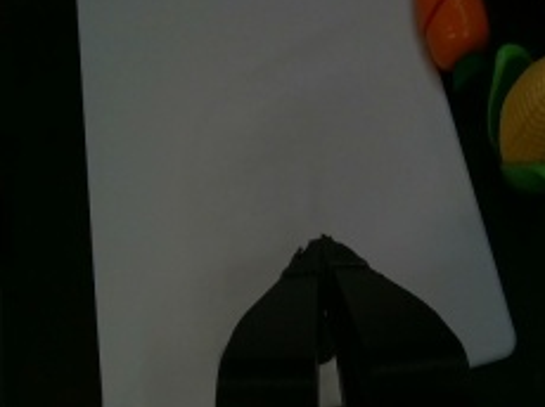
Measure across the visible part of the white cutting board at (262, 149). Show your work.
Actual span ≈ 27.7 cm
Edge pixels: (92, 198), (445, 97)
Span in pixels = √((445 - 92)² + (198 - 97)²) = 367 px
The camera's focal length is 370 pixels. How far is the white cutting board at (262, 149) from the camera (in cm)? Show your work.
Distance = focal length · actual span / span in pixels = 370 · 27.7 / 367 = 27.9 cm
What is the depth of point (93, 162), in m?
0.309
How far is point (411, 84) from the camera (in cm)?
25.3
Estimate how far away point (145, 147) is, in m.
0.298
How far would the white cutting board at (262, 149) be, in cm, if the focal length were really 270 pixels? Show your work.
Distance = focal length · actual span / span in pixels = 270 · 27.7 / 367 = 20.4 cm
